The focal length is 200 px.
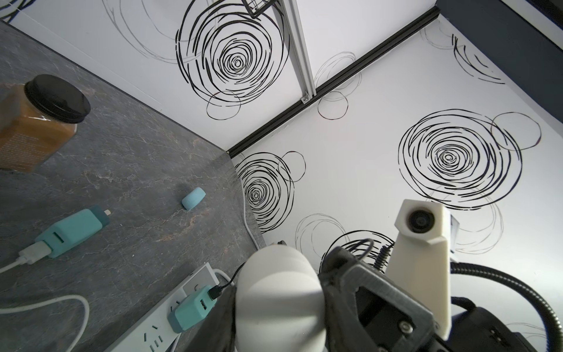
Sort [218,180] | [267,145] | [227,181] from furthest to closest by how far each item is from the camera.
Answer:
1. [267,145]
2. [227,181]
3. [218,180]

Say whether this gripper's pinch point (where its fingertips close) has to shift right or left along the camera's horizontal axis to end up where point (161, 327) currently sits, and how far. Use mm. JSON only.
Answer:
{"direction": "left", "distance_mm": 144}

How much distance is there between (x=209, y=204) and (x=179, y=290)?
25.2cm

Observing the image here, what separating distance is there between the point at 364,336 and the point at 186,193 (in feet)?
1.523

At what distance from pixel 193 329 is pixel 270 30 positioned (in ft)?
2.099

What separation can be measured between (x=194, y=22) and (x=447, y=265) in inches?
22.81

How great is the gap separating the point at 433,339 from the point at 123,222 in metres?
0.377

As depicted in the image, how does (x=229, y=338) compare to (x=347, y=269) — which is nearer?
(x=229, y=338)

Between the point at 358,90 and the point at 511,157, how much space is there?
505 mm

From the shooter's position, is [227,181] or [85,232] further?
[227,181]

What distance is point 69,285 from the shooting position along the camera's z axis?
8.23 inches

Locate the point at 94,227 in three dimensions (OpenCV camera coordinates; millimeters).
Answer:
(-206, 51, 218)

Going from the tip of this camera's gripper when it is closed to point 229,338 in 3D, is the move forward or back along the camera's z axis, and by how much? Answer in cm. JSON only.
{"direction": "back", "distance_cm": 2.3}

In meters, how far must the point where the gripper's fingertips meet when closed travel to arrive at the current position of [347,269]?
0.042

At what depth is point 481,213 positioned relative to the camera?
59.0 centimetres

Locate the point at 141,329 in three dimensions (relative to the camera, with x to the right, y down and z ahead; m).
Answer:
(-0.154, 0.158, 0.219)

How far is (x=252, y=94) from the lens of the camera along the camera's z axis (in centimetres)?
67.9

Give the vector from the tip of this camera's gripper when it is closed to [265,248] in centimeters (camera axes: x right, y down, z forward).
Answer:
(-0.7, -1.7, 0.3)

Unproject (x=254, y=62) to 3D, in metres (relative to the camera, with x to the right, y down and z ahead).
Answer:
(-0.074, -0.323, 0.585)

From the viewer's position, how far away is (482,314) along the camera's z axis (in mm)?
195

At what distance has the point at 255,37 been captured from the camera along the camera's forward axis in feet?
1.725

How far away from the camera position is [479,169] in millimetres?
612

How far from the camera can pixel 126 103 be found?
429 mm

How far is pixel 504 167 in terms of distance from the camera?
0.594 metres

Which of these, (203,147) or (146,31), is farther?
(203,147)

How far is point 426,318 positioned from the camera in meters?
0.124

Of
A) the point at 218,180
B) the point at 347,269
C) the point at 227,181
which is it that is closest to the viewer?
the point at 347,269
